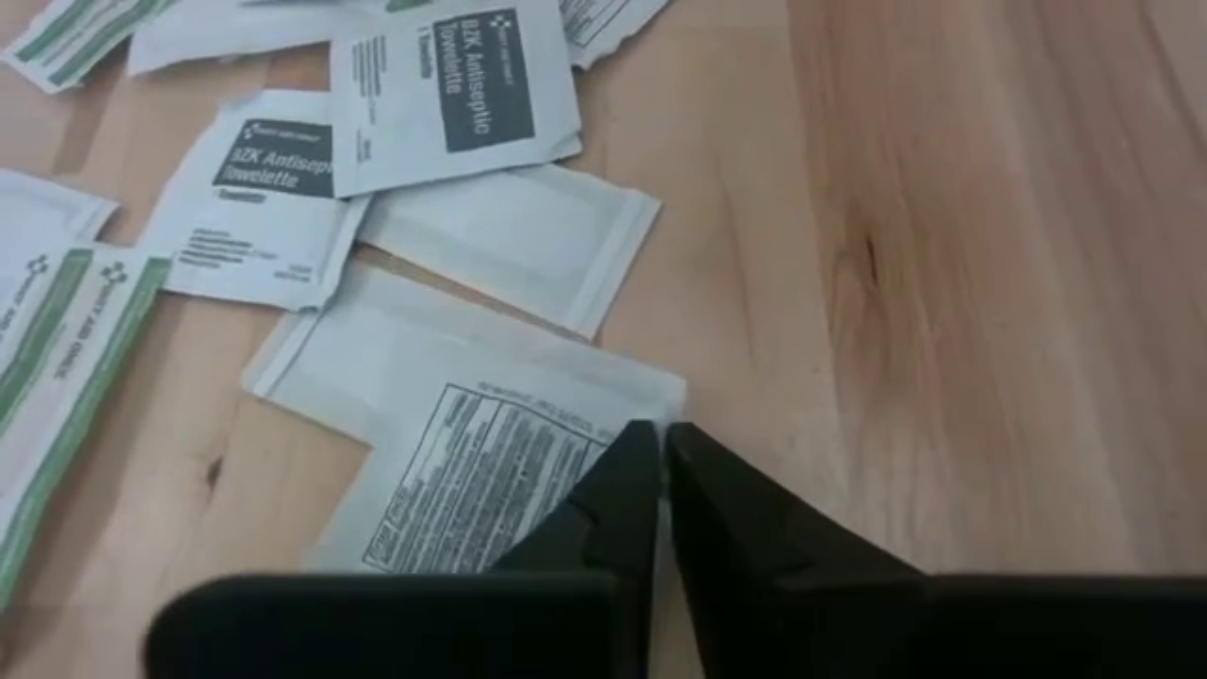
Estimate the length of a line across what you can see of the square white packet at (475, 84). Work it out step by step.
Real size: about 5.6 cm
Endpoints: (331, 109), (568, 69)
Apparent size = sqrt((568 - 331)^2 + (109 - 69)^2) = 240 px
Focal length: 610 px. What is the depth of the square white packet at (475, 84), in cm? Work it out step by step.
Distance from the camera = focal length * real size / apparent size = 610 * 5.6 / 240 = 14.2 cm
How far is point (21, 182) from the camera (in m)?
0.148
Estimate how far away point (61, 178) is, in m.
0.149
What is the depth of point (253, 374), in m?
0.125
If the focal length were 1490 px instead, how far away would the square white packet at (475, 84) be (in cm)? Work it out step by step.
Distance from the camera = focal length * real size / apparent size = 1490 * 5.6 / 240 = 34.8 cm
